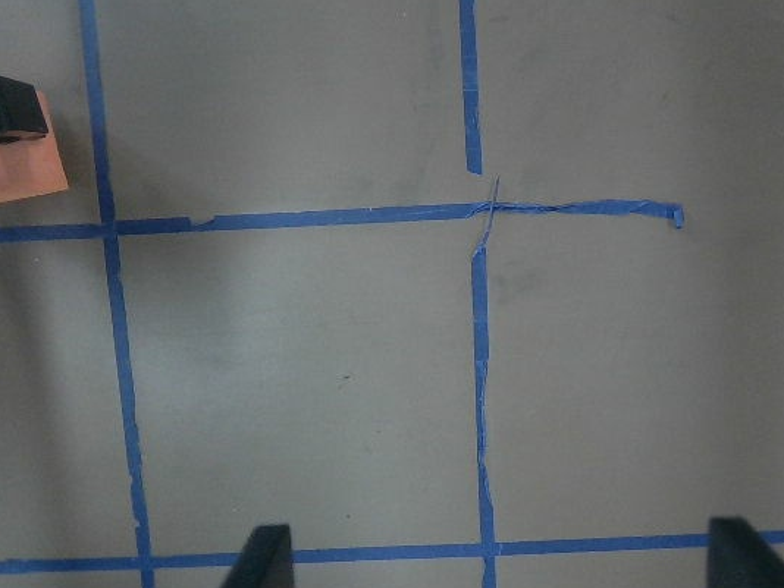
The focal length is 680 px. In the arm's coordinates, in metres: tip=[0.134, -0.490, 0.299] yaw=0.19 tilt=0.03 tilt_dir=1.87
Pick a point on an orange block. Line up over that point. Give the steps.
Orange block: pixel (22, 169)
Spot straight below the gripper: (468, 345)
Gap right in the picture ≈ -0.255 m
Gap up in the picture ≈ 0.118 m
Picture right, in the arm's axes = (cos(yaw), sin(yaw)) = (cos(0.19), sin(0.19)) = (0.982, 0.189)
Picture up, in the arm's axes = (-sin(yaw), cos(yaw)) = (-0.189, 0.982)
Move = gap right * picture right + gap up * picture up = -0.255 * (0.982, 0.189) + 0.118 * (-0.189, 0.982) = (-0.273, 0.068) m
Goal = tip + move = (0.134, -0.490) + (-0.273, 0.068) = (-0.139, -0.422) m
Distance to move = sqrt((-0.273)^2 + 0.068^2) = 0.281 m
Lined up before the move (within 0.02 m)? 0.281 >= 0.02, so no
